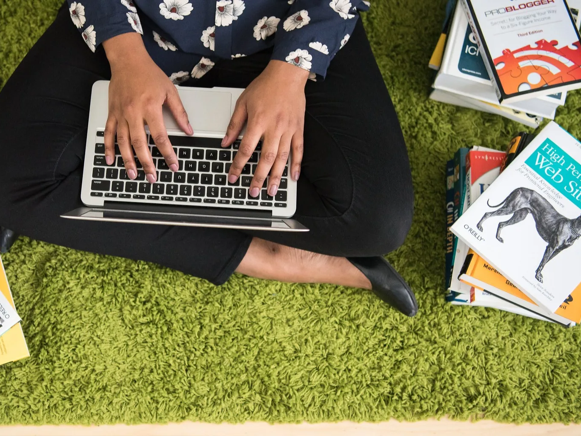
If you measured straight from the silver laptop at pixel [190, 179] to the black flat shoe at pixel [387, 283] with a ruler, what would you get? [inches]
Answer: 14.6 inches
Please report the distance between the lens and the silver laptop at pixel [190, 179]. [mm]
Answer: 859 millimetres
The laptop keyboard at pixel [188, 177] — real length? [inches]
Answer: 10.1 inches
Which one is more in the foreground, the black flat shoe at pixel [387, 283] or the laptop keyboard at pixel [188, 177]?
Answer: the laptop keyboard
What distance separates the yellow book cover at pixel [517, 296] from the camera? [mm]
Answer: 978 millimetres
